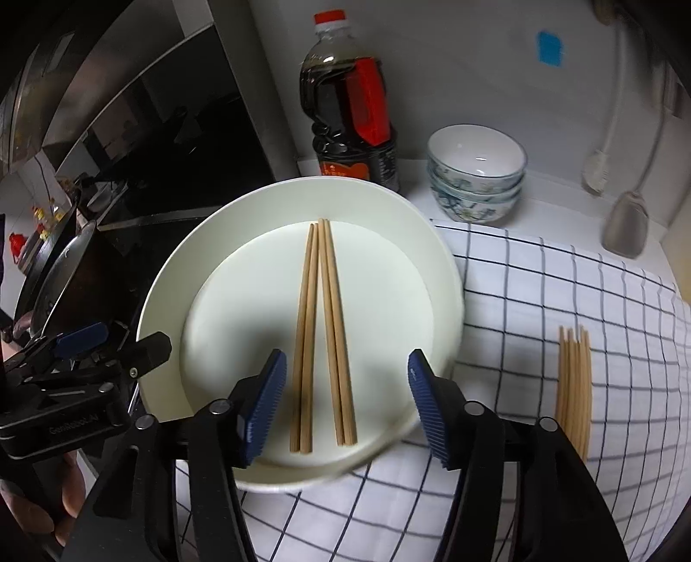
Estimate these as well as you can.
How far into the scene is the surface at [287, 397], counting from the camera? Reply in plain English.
The camera is 20.4 cm from the surface at [287, 397].

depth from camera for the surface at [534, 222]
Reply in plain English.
29.0 cm or so.

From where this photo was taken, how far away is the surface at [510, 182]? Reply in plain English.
Around 21.6 cm.

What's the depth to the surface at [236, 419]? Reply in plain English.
About 7.1 cm from the camera.

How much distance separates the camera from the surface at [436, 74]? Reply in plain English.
The camera is 22.7 cm from the surface at [436, 74].

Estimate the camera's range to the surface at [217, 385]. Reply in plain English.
The camera is 21.8 cm from the surface at [217, 385].

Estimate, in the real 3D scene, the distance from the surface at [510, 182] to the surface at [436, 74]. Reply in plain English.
Around 16.4 cm.

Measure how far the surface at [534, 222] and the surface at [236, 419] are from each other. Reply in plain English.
The distance is about 39.1 cm.

